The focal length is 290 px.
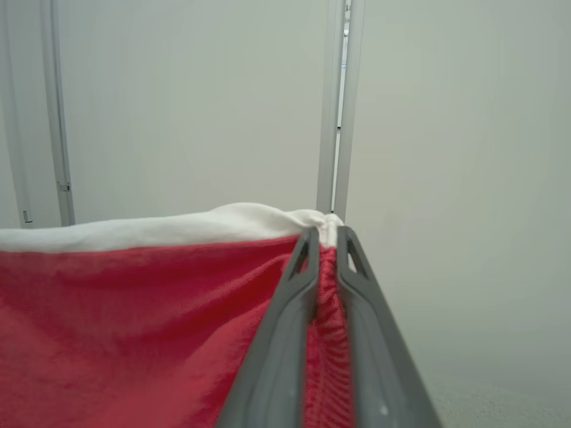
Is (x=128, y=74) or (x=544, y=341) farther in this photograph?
(x=128, y=74)

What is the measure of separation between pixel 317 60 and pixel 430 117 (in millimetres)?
289

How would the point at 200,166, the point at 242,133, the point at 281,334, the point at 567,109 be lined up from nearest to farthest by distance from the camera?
the point at 281,334, the point at 567,109, the point at 242,133, the point at 200,166

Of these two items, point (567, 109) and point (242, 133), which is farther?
point (242, 133)

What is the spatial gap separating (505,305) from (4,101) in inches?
54.47

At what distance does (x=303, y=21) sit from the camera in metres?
0.667

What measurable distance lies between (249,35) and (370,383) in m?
0.831

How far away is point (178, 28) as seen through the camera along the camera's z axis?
816mm

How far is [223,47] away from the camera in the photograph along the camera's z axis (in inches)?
30.17

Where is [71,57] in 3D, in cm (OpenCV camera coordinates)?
(-70.4, -51.6, 101.4)

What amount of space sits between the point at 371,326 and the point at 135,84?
1053 millimetres

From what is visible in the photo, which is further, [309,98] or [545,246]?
[309,98]

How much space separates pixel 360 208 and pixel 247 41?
49.9 centimetres

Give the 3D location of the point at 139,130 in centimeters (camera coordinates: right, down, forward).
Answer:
(-44.2, -25.5, 93.8)

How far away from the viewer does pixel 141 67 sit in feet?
2.931

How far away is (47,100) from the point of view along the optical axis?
1070 millimetres

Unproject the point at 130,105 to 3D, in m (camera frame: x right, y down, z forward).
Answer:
(-0.469, -0.330, 0.936)

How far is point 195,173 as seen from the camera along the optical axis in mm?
875

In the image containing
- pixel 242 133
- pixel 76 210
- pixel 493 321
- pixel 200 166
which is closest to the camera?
pixel 493 321

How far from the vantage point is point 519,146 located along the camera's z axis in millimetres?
520

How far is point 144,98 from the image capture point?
0.907m

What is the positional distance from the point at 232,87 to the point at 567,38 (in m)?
0.717

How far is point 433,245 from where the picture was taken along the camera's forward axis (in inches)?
24.46
